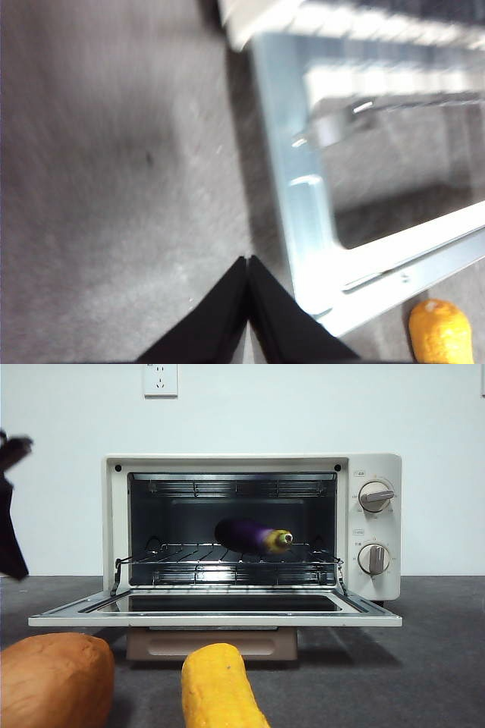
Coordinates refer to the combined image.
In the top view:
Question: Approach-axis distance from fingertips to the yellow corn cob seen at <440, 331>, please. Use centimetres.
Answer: Looks like 9.7 centimetres.

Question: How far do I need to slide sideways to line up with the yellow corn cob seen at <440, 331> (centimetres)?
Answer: It's 14.2 centimetres to the right.

